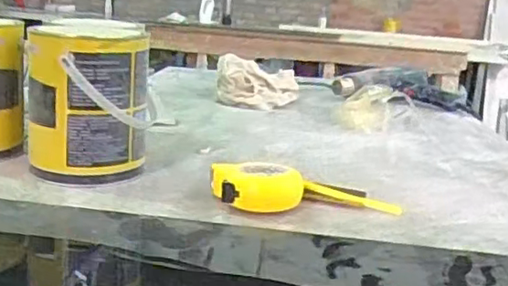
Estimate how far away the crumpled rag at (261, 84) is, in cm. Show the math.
Opposite edges: (216, 76), (299, 89)
True size ≈ 17.4 cm
Apparent size = √((299 − 216)² + (89 − 76)²) = 84 px
Focal length ≈ 620 px
Depth = focal length × true size / apparent size = 620 × 17.4 / 84 = 128.4 cm
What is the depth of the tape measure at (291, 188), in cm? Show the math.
Opposite edges: (224, 202), (394, 204)
True size ≈ 18.5 cm
Apparent size = √((394 − 224)² + (204 − 202)²) = 170 px
Depth = focal length × true size / apparent size = 620 × 18.5 / 170 = 67.5 cm
